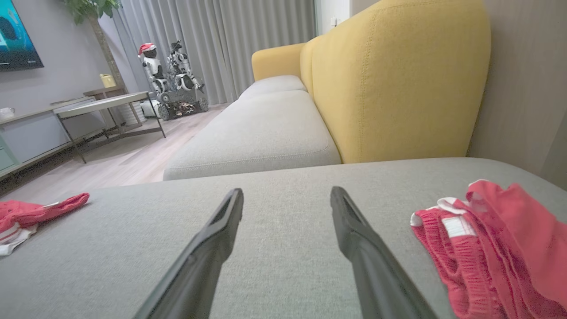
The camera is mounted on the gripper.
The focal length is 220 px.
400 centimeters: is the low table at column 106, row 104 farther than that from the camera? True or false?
false
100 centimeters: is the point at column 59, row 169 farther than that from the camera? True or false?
true
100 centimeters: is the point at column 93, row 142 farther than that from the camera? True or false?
true
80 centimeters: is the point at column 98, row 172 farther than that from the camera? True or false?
true
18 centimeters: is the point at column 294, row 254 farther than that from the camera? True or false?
true
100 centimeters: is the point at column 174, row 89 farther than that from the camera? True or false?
true
